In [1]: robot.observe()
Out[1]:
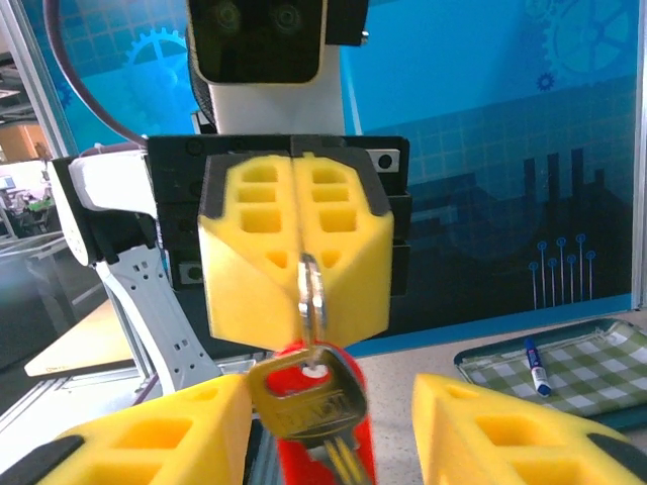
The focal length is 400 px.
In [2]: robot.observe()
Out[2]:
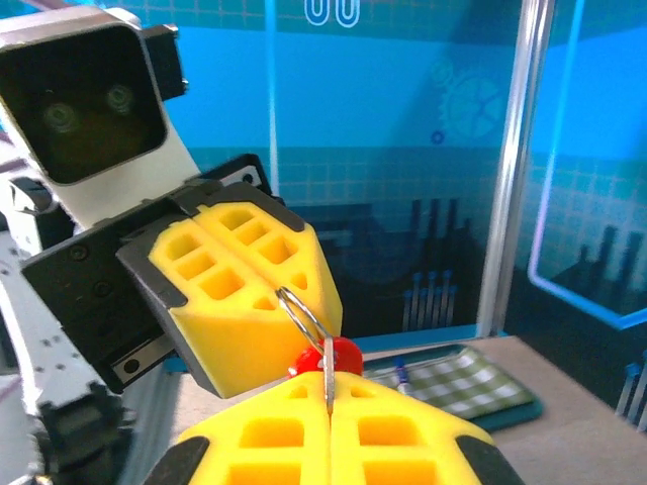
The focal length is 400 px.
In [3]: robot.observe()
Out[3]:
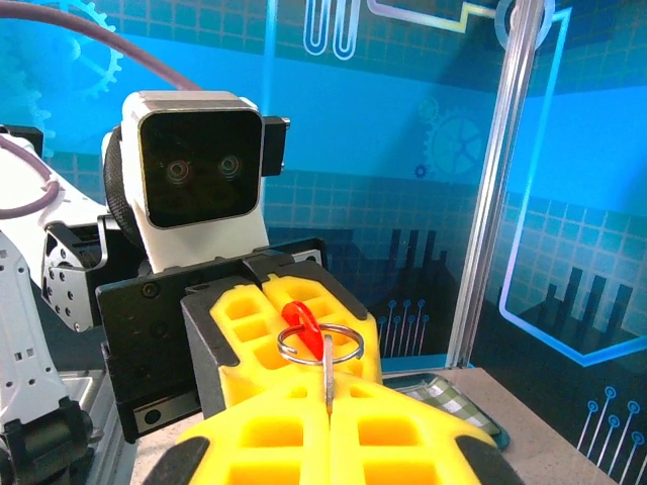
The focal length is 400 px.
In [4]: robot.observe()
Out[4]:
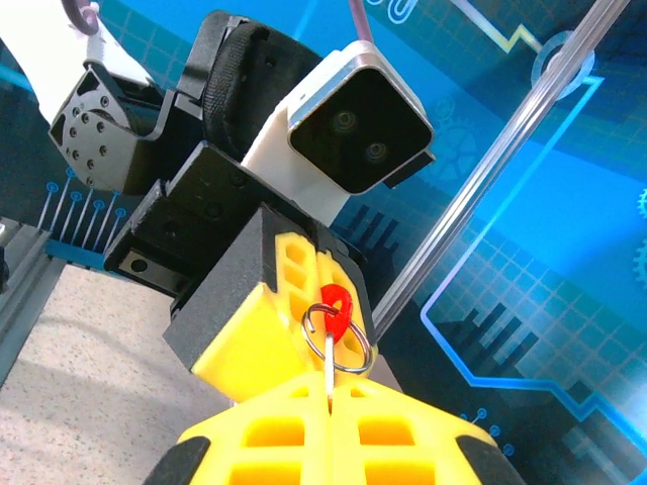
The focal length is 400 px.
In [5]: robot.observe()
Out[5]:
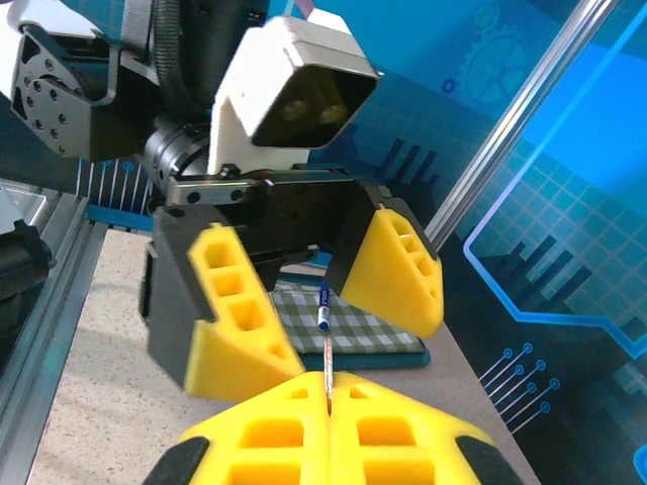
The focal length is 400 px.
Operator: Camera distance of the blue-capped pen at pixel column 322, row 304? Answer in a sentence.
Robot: Along the camera's viewing axis, the blue-capped pen at pixel column 322, row 304 is 0.719 m out.
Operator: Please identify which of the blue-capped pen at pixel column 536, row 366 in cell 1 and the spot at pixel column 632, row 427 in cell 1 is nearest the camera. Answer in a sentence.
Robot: Between the spot at pixel column 632, row 427 in cell 1 and the blue-capped pen at pixel column 536, row 366 in cell 1, the nearer to the camera turns out to be the spot at pixel column 632, row 427 in cell 1.
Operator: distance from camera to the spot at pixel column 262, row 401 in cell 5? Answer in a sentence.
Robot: The camera sees the spot at pixel column 262, row 401 in cell 5 at a depth of 0.076 m.
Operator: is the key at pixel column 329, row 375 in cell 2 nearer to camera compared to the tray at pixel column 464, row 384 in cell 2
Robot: yes
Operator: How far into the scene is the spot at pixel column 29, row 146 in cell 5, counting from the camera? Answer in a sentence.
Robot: From where the picture was taken, the spot at pixel column 29, row 146 in cell 5 is about 0.637 m away.
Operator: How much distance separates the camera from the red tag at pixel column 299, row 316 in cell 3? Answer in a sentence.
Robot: The red tag at pixel column 299, row 316 in cell 3 sits 0.124 m from the camera.
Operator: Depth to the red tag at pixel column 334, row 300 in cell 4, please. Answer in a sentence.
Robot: The depth of the red tag at pixel column 334, row 300 in cell 4 is 0.131 m.
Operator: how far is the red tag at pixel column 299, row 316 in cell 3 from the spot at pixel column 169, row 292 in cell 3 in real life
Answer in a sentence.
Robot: The real-world distance between the spot at pixel column 169, row 292 in cell 3 and the red tag at pixel column 299, row 316 in cell 3 is approximately 0.052 m.
